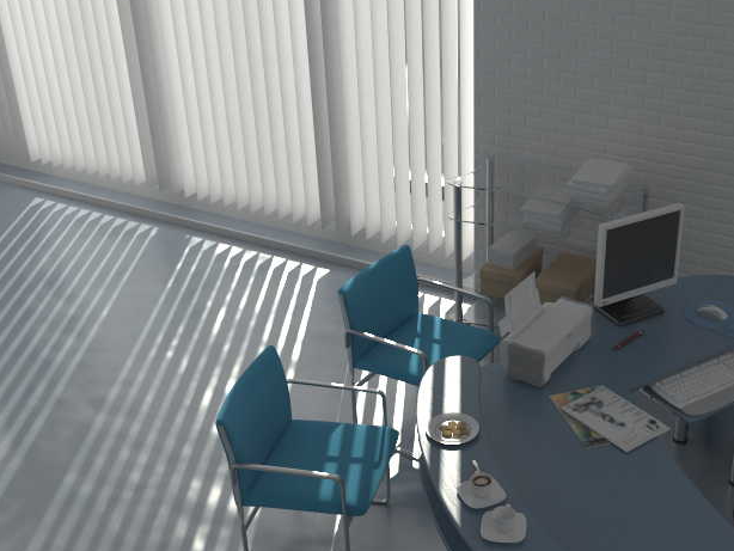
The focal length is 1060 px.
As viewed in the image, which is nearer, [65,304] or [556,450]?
[556,450]

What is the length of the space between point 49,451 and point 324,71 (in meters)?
2.45

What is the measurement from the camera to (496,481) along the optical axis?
2933 millimetres

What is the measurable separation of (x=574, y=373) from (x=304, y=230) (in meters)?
3.07

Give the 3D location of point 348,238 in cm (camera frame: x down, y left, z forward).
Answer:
(-22, 11, 628)

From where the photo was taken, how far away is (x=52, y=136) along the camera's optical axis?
7.07m

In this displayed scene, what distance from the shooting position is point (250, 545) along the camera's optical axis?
4.08 metres

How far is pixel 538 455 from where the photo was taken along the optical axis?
10.6 ft

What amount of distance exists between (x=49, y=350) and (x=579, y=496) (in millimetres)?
3224

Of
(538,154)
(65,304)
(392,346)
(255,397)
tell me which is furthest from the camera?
(65,304)

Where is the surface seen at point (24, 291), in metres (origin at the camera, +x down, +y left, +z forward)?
(0.09, 1.87, 5.98)

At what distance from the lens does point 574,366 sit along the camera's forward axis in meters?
3.67

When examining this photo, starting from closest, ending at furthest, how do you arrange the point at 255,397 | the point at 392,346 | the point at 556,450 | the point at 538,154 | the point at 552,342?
the point at 556,450 → the point at 552,342 → the point at 255,397 → the point at 392,346 → the point at 538,154

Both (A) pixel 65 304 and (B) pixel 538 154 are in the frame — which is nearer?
(B) pixel 538 154

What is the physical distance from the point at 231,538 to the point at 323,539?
0.36 meters

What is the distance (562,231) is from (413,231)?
116 cm

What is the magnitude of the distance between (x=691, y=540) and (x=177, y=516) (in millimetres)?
2154

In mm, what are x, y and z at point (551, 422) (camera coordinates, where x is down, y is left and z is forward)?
(476, -597, 3390)

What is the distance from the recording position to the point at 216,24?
5894 millimetres

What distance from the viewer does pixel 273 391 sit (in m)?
3.96

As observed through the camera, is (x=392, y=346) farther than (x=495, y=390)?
Yes

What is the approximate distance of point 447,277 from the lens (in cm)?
588

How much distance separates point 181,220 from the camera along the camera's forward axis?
21.7 feet
